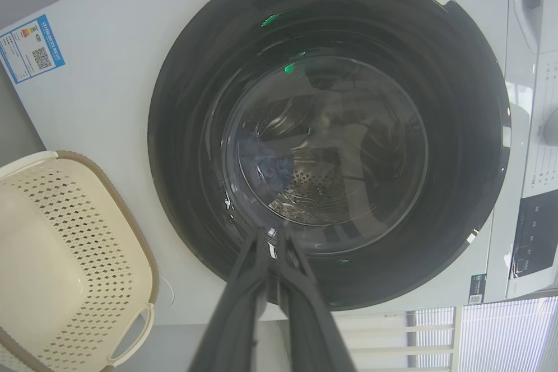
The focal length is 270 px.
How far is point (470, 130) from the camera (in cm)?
34.1
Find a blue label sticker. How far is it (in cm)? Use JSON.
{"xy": [26, 43], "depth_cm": 37.5}
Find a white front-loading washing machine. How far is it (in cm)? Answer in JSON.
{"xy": [303, 110], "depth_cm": 40.2}
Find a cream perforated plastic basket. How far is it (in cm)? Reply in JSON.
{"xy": [39, 270], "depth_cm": 43.5}
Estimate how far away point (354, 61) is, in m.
0.35
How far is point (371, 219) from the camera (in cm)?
44.8
